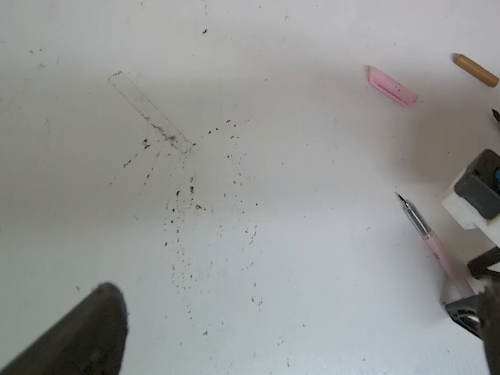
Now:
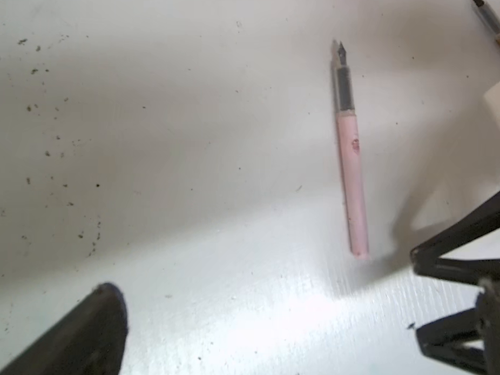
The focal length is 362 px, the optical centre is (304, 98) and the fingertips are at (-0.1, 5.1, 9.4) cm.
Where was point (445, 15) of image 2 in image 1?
[473, 125]
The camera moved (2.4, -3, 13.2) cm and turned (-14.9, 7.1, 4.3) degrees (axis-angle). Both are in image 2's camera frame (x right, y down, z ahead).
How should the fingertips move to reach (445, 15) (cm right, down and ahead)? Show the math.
Match in image 1: (473, 125)
Lens distortion: small
Without the rotation = (473, 125) rotated by (14.9, -7.1, -4.3) degrees = (421, 20)
Shift in x = 421 - 445 = -24 px
Pixels from centre = 421 - 304 = 117 px
Depth = (focal length * move right - pixels from centre * move ahead) / shift = (362 * 2.4 - 117 * 13.2) / (-24) = (868.8 - 1544.4) / (-24) = -675.6 / (-24) = 28.2 cm
Right of the camera ~ 11.0 cm
Down from the camera ~ -6.0 cm
From the fingertips = (right, down, depth) - fingertips = (11.0, -6.0, 28.2) - (-0.1, 5.1, 9.4) = (11.1, -11.1, 18.8) cm
Between the fingers? no
